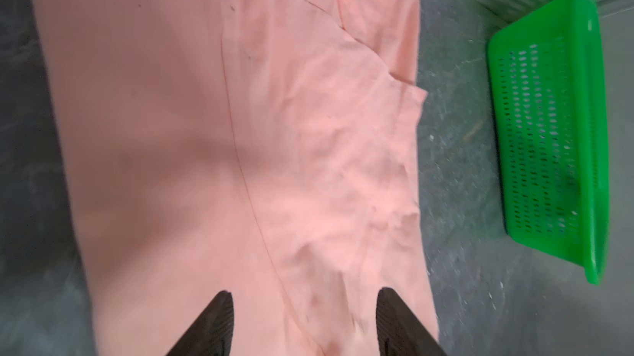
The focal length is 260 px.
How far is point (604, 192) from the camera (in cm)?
44.3
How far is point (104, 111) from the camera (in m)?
0.11
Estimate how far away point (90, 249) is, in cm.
10.3
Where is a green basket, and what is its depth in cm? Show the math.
Location: (545, 54)
Edges: (540, 7), (564, 259)
Size in the image = sqrt((564 - 540)**2 + (259 - 7)**2) = 253 px
Physical size ~ 30.9 cm
Distance = focal length * physical size / size in the image = 260 * 30.9 / 253 = 31.8 cm
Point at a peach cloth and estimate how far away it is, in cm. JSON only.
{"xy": [230, 56], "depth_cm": 13.7}
